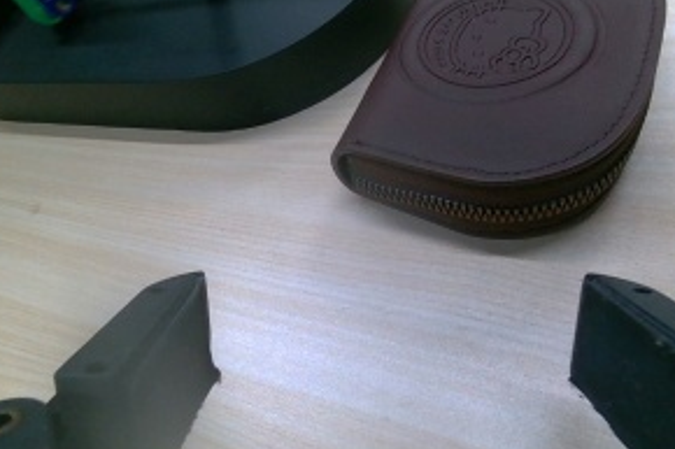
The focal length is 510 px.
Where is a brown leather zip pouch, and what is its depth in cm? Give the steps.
Position in the image: (489, 138)
Endpoints: (357, 113), (645, 113)
Size in the image = 645 − 357 = 288 px
True size ≈ 8.3 cm
Distance = focal length × true size / size in the image = 510 × 8.3 / 288 = 14.7 cm
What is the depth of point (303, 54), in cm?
19.2
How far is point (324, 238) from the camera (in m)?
0.175
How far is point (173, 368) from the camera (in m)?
0.080
